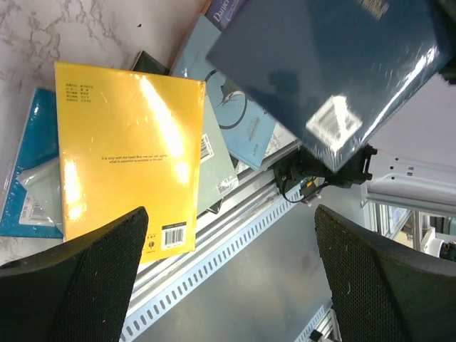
If a point cloud filter discards everything nearer than a cutoff distance, which of the yellow book at pixel <130, 126> or the bright blue book at pixel <246, 125> could survive while the other is cut? Return JSON. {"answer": "the bright blue book"}
Along the image's horizontal, which way should someone push the bright blue book at pixel <246, 125> to move it toward the yellow book at pixel <130, 126>, right or left? Return JSON. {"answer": "left"}
To bring the yellow book at pixel <130, 126> horizontally closer to the bright blue book at pixel <246, 125>, is moving it rightward in the image the wrong way? Return JSON. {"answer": "no"}
